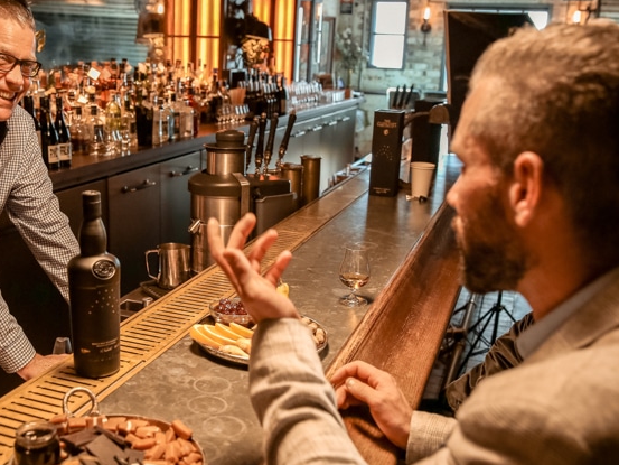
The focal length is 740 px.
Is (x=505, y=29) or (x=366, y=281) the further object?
(x=505, y=29)

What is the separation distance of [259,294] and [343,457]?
0.29 m

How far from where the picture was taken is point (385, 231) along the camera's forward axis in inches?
125

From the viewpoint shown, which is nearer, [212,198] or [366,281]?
[366,281]

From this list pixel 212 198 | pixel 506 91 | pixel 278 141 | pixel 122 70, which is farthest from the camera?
pixel 278 141

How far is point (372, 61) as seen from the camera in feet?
47.6

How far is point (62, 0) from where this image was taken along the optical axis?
5.44 meters

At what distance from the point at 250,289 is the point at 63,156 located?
2.91 metres

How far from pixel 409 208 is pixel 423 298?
1322 millimetres

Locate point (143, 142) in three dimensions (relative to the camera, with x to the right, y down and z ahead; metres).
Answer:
(-1.10, -0.59, 4.88)

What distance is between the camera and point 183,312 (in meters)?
2.03

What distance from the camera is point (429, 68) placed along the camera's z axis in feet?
46.3

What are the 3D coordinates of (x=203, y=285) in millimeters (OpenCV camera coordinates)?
(-332, 164, 2298)

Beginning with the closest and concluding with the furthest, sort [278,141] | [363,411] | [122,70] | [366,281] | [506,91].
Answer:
1. [506,91]
2. [363,411]
3. [366,281]
4. [122,70]
5. [278,141]

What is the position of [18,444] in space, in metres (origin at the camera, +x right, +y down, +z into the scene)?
(-0.46, 0.34, 1.14)

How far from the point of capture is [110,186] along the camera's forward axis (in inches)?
166

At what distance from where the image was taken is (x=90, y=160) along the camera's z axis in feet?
13.4

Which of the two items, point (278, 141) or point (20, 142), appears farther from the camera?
point (278, 141)

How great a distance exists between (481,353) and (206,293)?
10.1ft

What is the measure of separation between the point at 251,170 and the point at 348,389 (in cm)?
473

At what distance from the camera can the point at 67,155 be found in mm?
3812

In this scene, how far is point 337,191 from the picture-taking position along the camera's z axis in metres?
4.05

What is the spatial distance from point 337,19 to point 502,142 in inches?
545
